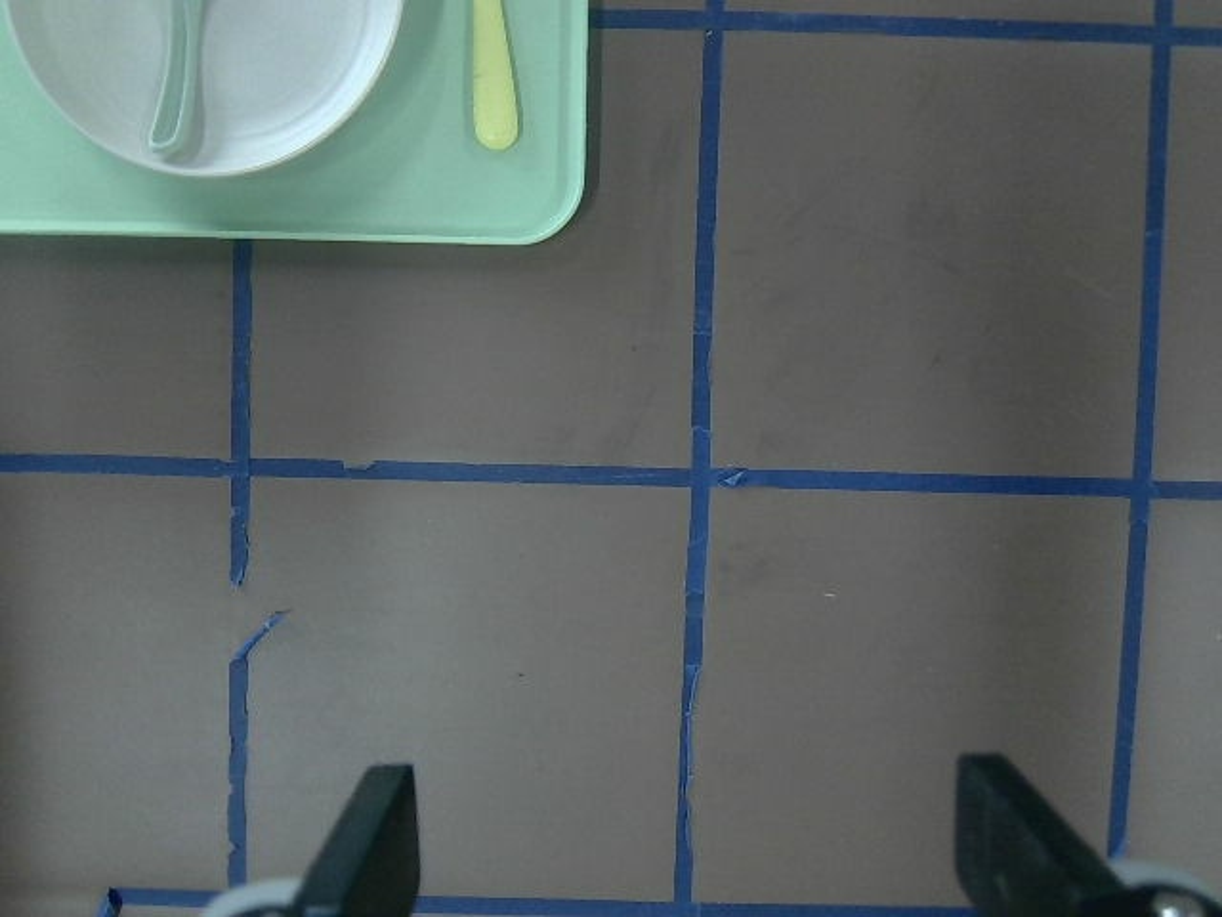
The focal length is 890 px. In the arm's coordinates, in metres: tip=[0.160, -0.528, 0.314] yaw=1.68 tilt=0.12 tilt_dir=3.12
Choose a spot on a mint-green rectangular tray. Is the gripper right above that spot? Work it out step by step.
Mint-green rectangular tray: at (405, 172)
Going straight down, the gripper lands at: (635, 575)
Offset right in the image ≈ -0.114 m
Offset up in the image ≈ 0.212 m
Image right, in the arm's axes = (cos(yaw), sin(yaw)) = (cos(1.68), sin(1.68)) = (-0.109, 0.994)
Image up, in the arm's axes = (-sin(yaw), cos(yaw)) = (-0.994, -0.109)
Move = offset right × image right + offset up × image up = -0.114 × (-0.109, 0.994) + 0.212 × (-0.994, -0.109) = (-0.198, -0.136) m
Goal = tip + move = (0.160, -0.528) + (-0.198, -0.136) = (-0.038, -0.664) m
Length of the move = √((-0.198)² + (-0.136)²) = 0.240 m
Lined up (within 0.02 m)? 0.240 ≥ 0.02, so no
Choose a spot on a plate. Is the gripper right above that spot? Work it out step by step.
Plate: at (291, 67)
Going straight down, the gripper lands at: (635, 575)
Offset right in the image ≈ -0.170 m
Offset up in the image ≈ 0.265 m
Image right, in the arm's axes = (cos(yaw), sin(yaw)) = (cos(1.68), sin(1.68)) = (-0.109, 0.994)
Image up, in the arm's axes = (-sin(yaw), cos(yaw)) = (-0.994, -0.109)
Move = offset right × image right + offset up × image up = -0.170 × (-0.109, 0.994) + 0.265 × (-0.994, -0.109) = (-0.245, -0.198) m
Goal = tip + move = (0.160, -0.528) + (-0.245, -0.198) = (-0.085, -0.726) m
Length of the move = √((-0.245)² + (-0.198)²) = 0.315 m
Lined up (within 0.02 m)? 0.315 ≥ 0.02, so no
